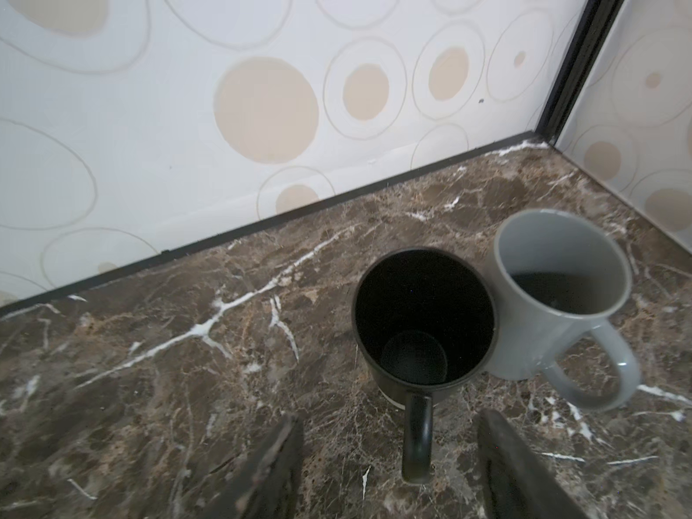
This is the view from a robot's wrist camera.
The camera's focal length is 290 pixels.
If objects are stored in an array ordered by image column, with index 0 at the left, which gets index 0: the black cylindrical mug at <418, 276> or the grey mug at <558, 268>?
the black cylindrical mug
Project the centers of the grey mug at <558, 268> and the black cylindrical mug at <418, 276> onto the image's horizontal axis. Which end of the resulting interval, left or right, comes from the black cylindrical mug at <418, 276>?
left
